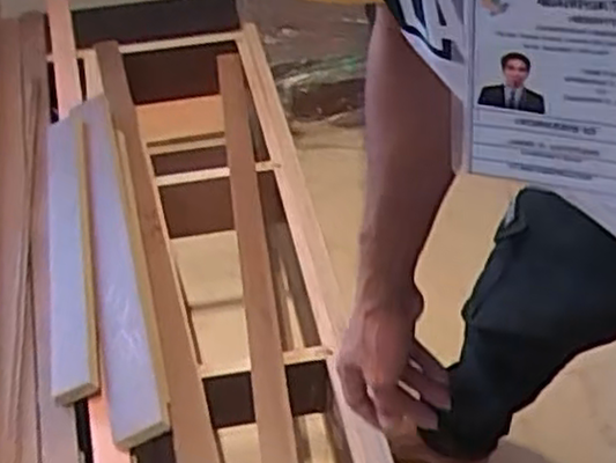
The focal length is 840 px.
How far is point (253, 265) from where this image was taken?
110.3 centimetres

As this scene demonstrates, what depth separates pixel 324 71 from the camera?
166.9 centimetres

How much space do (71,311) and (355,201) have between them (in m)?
0.78

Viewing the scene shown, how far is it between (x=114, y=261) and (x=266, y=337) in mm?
233

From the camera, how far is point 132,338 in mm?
1005

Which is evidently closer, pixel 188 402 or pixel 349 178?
pixel 188 402

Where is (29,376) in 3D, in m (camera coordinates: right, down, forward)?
(-0.334, 0.174, 0.996)

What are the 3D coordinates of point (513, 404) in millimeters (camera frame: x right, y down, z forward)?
(256, 215, 1064)

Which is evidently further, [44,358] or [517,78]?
[44,358]

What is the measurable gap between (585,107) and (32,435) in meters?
0.82

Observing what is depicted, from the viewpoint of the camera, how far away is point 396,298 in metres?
0.71

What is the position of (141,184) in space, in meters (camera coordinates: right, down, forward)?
(-0.242, -0.068, 1.217)

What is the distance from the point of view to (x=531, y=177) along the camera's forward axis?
0.32 m

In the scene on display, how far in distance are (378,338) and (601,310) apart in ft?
0.62

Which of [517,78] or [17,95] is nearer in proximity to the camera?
[517,78]

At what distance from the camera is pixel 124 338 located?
1000 mm

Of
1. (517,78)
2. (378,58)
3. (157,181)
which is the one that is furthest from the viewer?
(157,181)

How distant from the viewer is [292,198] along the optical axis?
4.001ft

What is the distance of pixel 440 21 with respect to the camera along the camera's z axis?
14.64 inches

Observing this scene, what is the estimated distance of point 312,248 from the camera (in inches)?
45.55

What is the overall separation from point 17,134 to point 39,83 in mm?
134

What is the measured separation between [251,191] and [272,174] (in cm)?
5.1

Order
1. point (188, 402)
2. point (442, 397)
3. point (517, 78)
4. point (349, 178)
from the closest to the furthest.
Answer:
1. point (517, 78)
2. point (442, 397)
3. point (188, 402)
4. point (349, 178)
